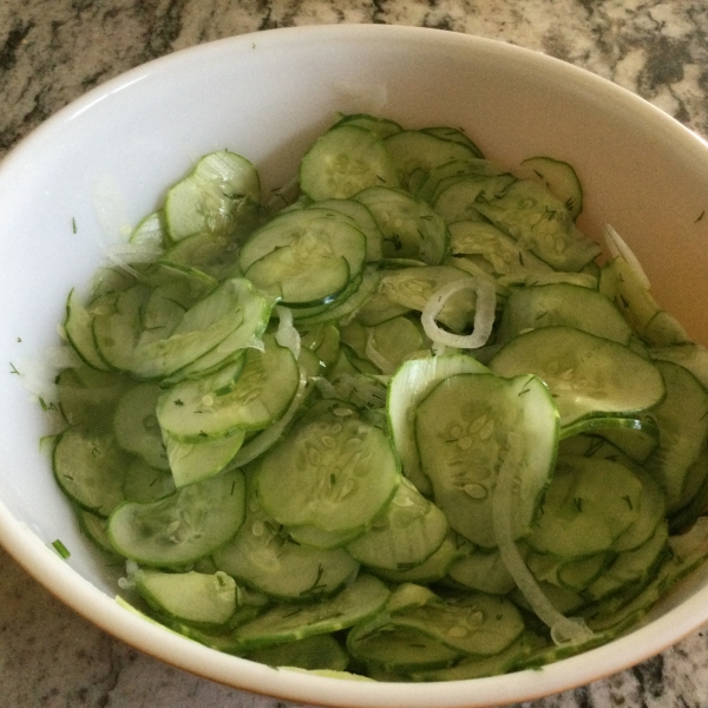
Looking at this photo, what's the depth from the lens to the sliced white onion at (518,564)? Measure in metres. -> That's 0.339 metres.
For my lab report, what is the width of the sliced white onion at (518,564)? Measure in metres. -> Close to 0.005 metres.
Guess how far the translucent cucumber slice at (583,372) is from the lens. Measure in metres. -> Roughly 0.366 metres from the viewpoint.
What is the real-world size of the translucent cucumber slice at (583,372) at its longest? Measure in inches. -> I'd say 2.1 inches.
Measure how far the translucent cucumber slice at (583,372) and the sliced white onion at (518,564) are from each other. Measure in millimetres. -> I get 67 millimetres.
